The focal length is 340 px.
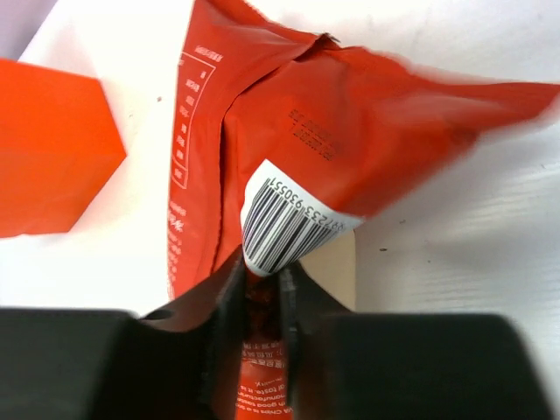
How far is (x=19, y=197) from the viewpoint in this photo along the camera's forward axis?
37.8cm

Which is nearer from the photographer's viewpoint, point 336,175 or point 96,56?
point 336,175

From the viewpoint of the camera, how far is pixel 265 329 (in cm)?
12.4

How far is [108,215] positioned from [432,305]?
1.262ft

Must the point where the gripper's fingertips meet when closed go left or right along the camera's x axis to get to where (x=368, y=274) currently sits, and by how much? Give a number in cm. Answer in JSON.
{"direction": "right", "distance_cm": 6.4}

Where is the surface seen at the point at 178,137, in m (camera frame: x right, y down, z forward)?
(-0.049, -0.037, 0.165)

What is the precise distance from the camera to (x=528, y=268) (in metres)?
0.17

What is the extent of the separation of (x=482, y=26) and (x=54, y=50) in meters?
0.55

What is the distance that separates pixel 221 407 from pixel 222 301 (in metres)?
0.02

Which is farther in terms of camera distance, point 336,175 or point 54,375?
point 336,175

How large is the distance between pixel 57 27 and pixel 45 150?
10.39 inches

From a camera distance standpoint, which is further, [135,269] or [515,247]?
[135,269]

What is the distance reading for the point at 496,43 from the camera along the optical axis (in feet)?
0.57

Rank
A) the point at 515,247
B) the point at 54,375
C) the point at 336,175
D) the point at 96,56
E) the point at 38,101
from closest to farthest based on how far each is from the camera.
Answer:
1. the point at 54,375
2. the point at 336,175
3. the point at 515,247
4. the point at 38,101
5. the point at 96,56

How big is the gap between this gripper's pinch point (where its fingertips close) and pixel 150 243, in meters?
0.26

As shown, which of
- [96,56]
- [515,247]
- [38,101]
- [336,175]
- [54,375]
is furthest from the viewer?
[96,56]

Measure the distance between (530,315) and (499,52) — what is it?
13.5 cm

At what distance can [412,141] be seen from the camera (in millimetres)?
105

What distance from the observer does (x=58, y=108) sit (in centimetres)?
35.9

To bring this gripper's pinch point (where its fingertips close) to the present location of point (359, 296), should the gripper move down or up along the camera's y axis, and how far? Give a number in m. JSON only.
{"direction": "down", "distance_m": 0.037}

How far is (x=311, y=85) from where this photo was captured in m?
0.12

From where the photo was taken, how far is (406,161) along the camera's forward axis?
0.10 meters

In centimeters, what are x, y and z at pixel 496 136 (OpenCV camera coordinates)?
(11.2, -4.1, 17.5)

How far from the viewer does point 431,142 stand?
4.12 inches

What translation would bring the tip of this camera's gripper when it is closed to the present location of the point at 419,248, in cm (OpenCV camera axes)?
(8.9, 0.3, 5.3)

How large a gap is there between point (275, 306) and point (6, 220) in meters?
0.43

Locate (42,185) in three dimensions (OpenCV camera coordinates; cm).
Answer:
(-26.4, -3.2, 37.6)
